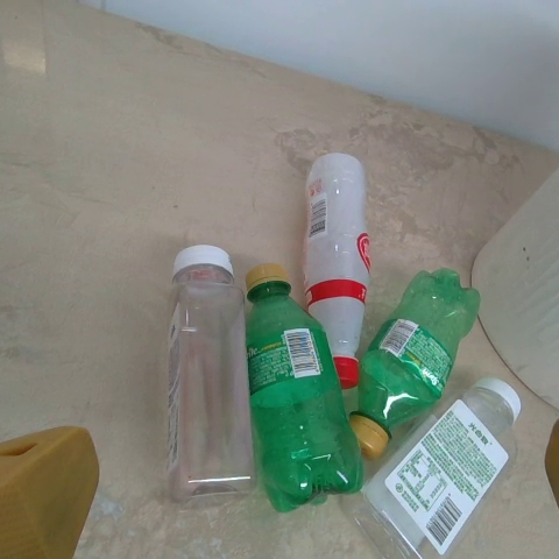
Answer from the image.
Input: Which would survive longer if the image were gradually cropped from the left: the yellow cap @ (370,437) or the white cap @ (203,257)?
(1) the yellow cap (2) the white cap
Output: (1) the yellow cap
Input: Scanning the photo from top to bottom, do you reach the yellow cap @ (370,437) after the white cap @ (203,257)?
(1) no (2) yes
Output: (2) yes
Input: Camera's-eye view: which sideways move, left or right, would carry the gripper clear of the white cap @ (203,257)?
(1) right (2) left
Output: (1) right
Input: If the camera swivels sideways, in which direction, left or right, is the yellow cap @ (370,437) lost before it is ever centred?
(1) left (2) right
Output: (1) left
